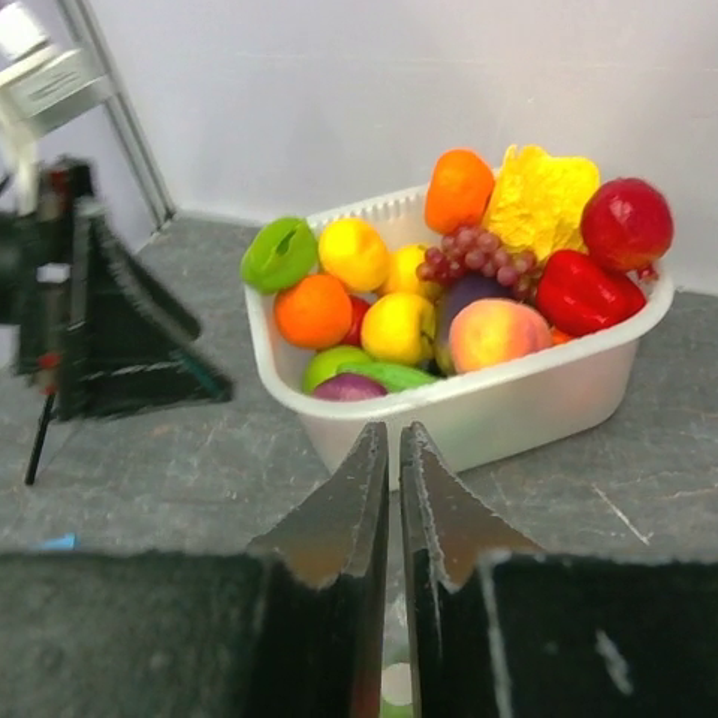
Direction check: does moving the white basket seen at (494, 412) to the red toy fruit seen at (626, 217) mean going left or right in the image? right
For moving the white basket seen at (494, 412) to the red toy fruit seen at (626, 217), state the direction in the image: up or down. up
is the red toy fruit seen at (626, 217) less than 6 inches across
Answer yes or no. yes
